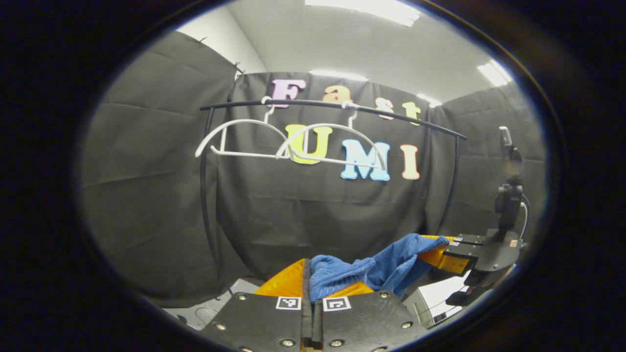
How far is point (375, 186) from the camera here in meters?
0.793

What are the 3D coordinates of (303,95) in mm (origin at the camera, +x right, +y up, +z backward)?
(-63, 666, -969)

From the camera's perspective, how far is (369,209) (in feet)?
2.587

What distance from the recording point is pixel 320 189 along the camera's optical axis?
0.816m

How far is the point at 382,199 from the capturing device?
79.0 cm

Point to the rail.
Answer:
(332, 105)

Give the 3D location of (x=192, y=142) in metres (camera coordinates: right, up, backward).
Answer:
(-0.758, 0.256, -0.754)

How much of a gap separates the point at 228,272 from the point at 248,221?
0.562 metres

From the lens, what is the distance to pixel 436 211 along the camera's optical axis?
706 mm

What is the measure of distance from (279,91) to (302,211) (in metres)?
1.033

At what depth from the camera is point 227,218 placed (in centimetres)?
85.7

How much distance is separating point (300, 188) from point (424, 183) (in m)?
0.747

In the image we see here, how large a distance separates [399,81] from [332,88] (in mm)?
2283

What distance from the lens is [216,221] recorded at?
0.873 meters

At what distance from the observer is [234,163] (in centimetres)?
86.1
